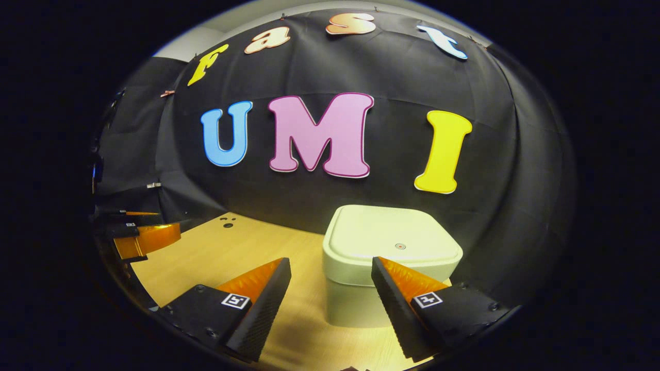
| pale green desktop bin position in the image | (375,232) |
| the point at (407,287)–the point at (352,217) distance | 19.9 cm |
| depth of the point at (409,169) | 47.2 cm |
